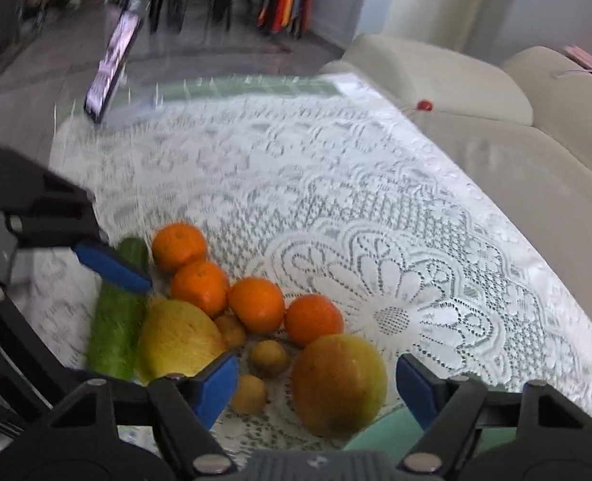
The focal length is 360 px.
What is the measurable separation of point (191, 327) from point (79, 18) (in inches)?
172.88

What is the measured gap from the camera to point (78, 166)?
0.382 m

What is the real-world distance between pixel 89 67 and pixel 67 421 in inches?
95.78

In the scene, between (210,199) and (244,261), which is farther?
(210,199)

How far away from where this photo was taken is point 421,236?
389 millimetres

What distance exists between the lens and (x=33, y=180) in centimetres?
15.5

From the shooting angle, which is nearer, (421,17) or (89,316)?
(89,316)

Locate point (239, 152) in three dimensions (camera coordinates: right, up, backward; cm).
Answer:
(-7.2, 11.3, -44.5)

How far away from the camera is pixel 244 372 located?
0.245m

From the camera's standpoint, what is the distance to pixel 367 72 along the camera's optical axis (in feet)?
2.706

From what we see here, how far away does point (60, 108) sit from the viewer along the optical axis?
1.644 feet

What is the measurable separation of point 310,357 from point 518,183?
542mm

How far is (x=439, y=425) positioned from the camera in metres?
0.067

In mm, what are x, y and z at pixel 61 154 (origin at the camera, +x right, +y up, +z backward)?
(-314, 121, -397)

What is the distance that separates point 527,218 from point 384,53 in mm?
552

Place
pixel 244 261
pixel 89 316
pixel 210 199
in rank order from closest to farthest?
1. pixel 89 316
2. pixel 244 261
3. pixel 210 199

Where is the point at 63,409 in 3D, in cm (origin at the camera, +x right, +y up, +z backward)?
(-5.7, -3.8, -6.5)

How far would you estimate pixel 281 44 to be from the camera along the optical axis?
2357 millimetres

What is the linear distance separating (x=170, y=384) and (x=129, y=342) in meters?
0.144

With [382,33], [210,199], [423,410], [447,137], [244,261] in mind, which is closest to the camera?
[423,410]

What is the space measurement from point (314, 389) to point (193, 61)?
7.213 feet

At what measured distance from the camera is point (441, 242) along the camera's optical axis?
390mm

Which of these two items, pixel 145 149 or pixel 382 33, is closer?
pixel 145 149
